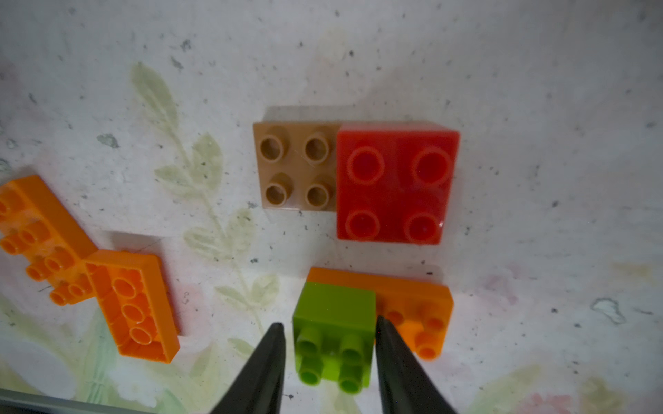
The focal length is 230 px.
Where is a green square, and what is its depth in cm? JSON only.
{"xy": [333, 315], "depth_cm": 9.1}
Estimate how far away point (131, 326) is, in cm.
13.3
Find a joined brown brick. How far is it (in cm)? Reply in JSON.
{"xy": [293, 165], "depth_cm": 8.6}
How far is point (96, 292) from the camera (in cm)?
11.8
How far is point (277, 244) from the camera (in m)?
0.11
